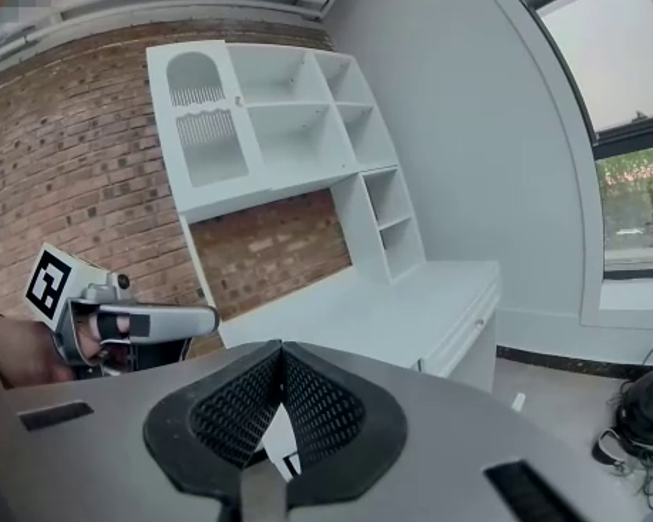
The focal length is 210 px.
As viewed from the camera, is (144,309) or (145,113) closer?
(144,309)

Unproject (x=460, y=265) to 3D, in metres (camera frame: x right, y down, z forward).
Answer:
(0.595, 0.029, 0.919)

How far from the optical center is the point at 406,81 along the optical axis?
38.39 inches

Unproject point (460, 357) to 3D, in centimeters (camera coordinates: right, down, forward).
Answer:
(41.4, 29.9, 61.3)

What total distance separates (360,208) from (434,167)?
1.869ft

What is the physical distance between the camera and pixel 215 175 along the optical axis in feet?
2.108

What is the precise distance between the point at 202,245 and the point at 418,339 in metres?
0.829

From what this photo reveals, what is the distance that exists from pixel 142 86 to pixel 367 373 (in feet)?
4.222

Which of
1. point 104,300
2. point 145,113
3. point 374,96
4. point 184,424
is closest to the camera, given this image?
point 184,424

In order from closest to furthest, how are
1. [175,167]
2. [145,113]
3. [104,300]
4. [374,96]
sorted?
[104,300] → [175,167] → [145,113] → [374,96]

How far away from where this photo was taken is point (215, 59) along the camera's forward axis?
19.32 inches

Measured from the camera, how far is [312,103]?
0.728 metres

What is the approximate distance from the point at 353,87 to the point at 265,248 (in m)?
0.958

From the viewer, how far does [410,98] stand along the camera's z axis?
3.321ft

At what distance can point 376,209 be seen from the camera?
1181 mm

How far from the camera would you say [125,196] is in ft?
1.966

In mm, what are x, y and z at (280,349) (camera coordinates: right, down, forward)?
(-21, 43, 100)

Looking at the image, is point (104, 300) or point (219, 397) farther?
point (104, 300)

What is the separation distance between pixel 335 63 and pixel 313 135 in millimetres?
433

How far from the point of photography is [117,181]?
573 mm

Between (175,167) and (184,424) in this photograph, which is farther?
(175,167)

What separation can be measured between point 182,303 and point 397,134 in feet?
4.750

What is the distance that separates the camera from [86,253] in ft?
1.711
